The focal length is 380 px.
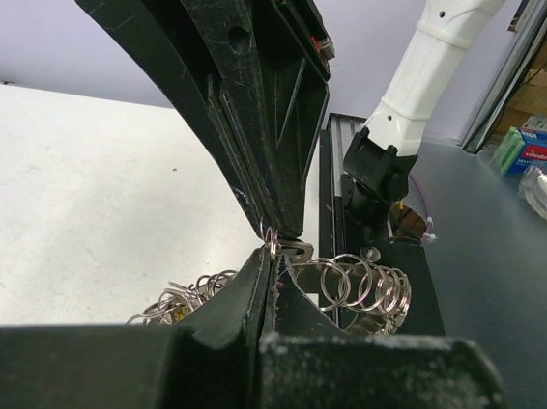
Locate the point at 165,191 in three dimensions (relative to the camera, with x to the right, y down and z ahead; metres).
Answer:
(-0.166, -0.020, 0.592)

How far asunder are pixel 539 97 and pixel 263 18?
2.757 feet

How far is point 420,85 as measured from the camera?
16.91 inches

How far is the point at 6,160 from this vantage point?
60.0 cm

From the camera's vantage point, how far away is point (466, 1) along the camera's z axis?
379 millimetres

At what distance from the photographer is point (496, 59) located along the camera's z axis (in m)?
0.693

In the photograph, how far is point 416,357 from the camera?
0.103 feet

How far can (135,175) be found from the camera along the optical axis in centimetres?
61.2

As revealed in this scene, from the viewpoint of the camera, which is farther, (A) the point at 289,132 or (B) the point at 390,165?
(B) the point at 390,165

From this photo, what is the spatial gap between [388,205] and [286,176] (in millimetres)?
419

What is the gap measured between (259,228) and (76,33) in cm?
76.6

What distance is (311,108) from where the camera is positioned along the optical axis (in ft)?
0.583

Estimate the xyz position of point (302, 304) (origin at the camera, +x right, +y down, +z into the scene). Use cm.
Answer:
(0.7, 2.4, 9.1)

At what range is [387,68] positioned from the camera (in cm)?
73.5

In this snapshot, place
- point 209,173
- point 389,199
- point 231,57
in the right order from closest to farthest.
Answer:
1. point 231,57
2. point 389,199
3. point 209,173

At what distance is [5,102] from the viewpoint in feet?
2.352

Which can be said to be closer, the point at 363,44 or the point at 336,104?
the point at 363,44

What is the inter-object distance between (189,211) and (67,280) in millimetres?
184

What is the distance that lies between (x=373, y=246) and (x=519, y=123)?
541 millimetres

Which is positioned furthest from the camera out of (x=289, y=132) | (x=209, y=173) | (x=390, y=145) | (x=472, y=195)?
(x=472, y=195)

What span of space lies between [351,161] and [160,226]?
0.281 meters

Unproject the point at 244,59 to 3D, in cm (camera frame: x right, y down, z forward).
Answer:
(-1.0, -5.2, 13.7)

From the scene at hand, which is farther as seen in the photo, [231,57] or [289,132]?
[289,132]
